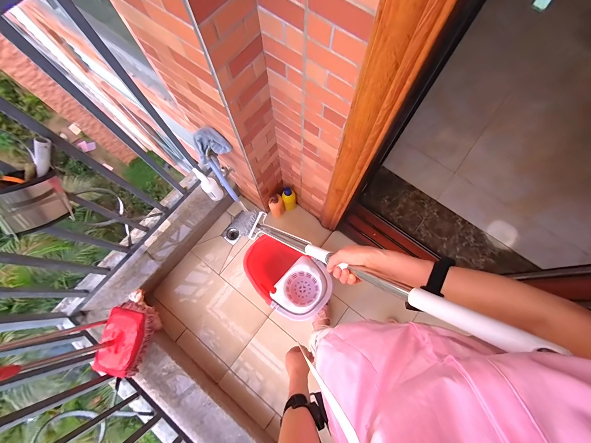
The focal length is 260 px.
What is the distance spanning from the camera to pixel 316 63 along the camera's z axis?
1.851 ft

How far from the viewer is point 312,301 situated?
1.10 metres

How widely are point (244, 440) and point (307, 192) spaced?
111.2cm

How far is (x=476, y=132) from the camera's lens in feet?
6.25

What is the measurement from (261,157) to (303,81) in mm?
404

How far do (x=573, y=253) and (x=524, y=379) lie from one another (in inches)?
69.53

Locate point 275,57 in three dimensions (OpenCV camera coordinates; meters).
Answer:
(-0.049, -0.408, 0.634)

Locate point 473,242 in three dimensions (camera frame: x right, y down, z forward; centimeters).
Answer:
(100.1, 11.6, 143.5)

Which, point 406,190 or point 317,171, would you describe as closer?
point 317,171

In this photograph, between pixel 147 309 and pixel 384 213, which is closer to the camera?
pixel 147 309

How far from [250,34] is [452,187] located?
4.567 feet

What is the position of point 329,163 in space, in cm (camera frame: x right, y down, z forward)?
(11.8, -20.1, 87.8)

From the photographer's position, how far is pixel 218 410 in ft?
3.62

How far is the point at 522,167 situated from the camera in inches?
70.71

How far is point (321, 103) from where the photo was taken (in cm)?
66.5

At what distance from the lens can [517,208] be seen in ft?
4.86

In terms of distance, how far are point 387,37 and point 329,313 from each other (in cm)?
119.4

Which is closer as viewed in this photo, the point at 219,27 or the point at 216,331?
the point at 219,27

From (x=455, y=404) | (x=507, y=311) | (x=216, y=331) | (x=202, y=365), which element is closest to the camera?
(x=455, y=404)

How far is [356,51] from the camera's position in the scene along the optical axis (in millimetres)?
477

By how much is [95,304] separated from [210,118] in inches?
42.75

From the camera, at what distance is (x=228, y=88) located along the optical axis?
2.042 ft

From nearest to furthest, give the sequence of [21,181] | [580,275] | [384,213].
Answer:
[21,181]
[580,275]
[384,213]
